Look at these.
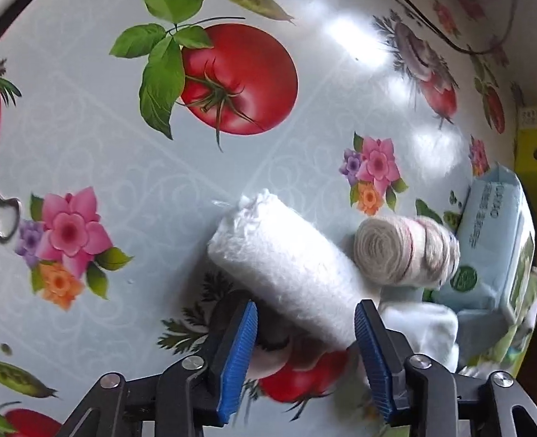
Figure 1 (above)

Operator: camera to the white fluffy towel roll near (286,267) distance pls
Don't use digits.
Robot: five inches
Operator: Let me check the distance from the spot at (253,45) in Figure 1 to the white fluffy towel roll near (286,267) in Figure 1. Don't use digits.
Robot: five inches
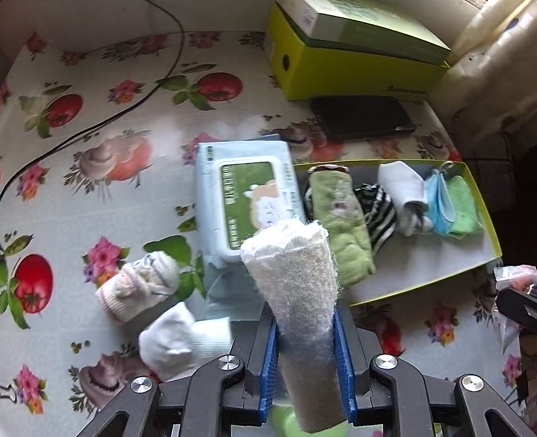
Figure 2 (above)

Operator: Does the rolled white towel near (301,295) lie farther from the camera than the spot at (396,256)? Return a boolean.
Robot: false
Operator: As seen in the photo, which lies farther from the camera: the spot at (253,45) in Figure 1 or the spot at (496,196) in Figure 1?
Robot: the spot at (496,196) in Figure 1
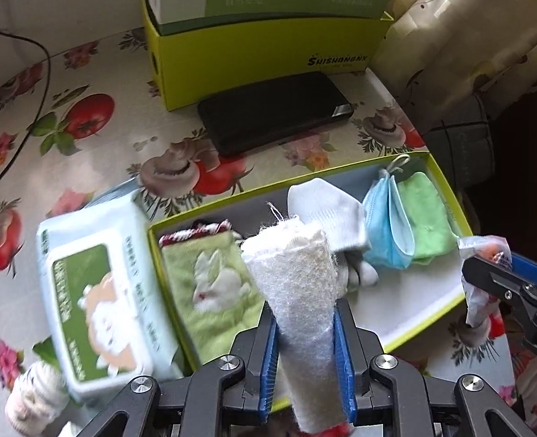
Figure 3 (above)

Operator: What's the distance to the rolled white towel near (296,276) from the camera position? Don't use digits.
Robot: four inches
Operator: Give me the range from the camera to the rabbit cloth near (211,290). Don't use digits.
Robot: six inches
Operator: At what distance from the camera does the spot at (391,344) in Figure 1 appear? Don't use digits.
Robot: three inches
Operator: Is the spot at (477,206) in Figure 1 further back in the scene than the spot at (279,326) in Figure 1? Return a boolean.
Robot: true
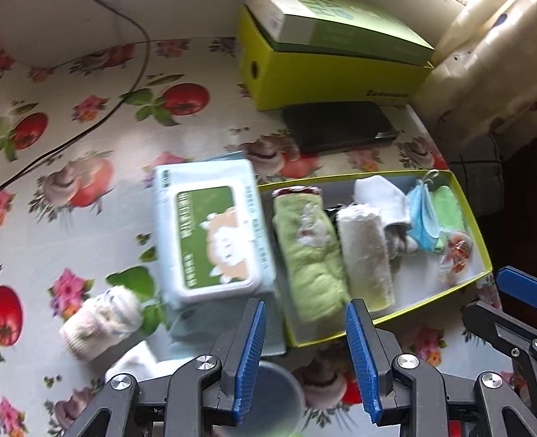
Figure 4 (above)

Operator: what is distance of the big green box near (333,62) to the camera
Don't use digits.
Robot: twelve inches
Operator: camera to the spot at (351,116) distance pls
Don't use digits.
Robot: fifteen inches
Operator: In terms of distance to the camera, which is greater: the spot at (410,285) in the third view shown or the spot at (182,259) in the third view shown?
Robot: the spot at (410,285) in the third view shown
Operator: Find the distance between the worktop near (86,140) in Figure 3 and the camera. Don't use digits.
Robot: ten inches
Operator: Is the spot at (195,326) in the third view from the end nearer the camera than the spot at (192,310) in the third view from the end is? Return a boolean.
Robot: true
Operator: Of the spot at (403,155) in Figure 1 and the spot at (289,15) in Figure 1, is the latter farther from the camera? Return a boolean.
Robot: false
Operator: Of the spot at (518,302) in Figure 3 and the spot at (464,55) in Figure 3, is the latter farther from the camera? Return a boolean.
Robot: true
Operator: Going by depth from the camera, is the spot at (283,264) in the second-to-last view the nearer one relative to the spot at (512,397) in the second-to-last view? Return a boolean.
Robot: true
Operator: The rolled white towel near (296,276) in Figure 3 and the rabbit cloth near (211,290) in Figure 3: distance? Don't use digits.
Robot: three inches
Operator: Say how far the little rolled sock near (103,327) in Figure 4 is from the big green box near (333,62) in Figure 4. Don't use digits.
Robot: fifteen inches
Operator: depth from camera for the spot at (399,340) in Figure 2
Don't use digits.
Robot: eleven inches
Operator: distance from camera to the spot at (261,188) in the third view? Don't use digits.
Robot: nine inches
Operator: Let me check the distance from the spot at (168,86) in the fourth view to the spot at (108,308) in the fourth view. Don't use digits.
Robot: twelve inches
